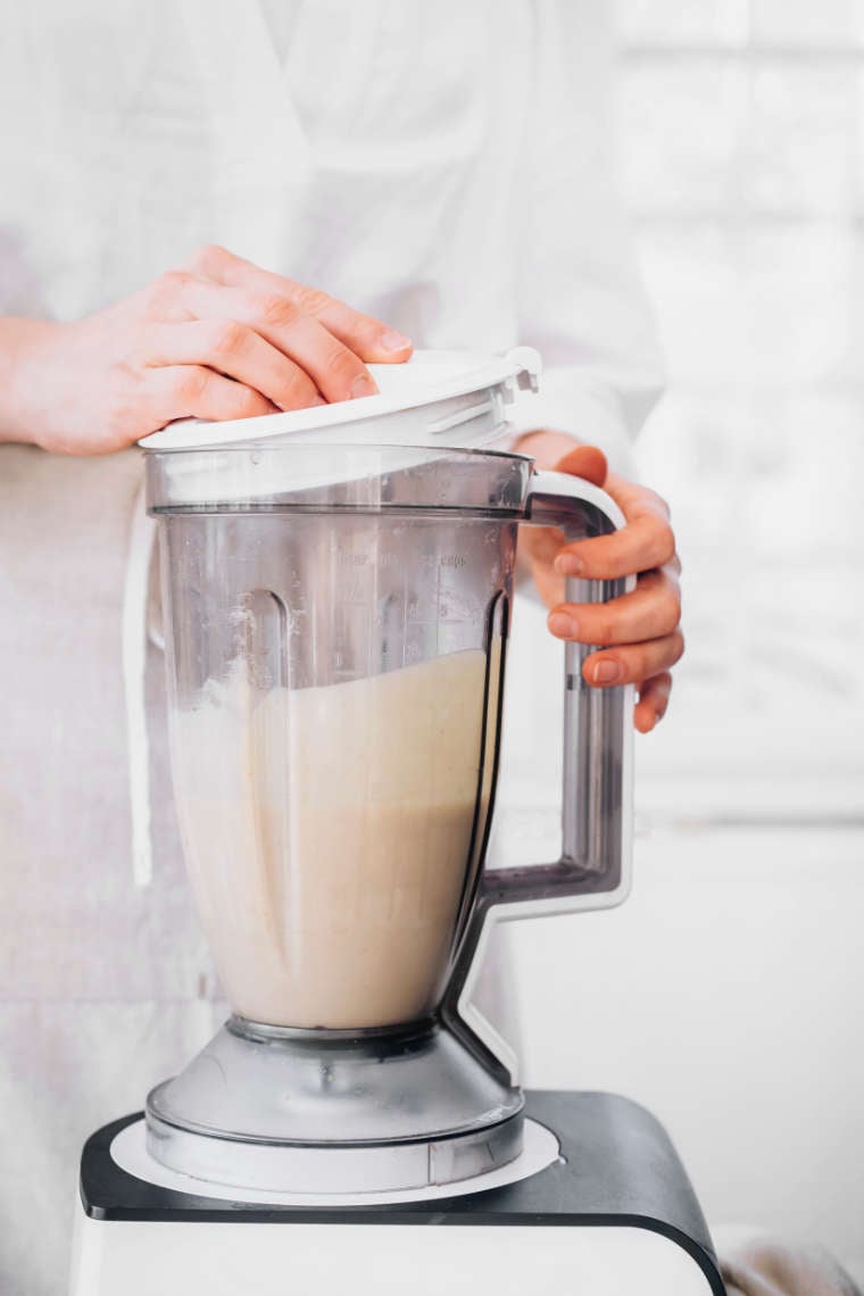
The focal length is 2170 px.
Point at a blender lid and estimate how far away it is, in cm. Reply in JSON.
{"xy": [403, 397], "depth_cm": 75.4}
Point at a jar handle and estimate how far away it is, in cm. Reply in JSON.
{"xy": [582, 787], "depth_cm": 86.4}
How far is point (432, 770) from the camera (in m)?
0.795
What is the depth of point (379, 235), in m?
1.086
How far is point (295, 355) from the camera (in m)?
0.799
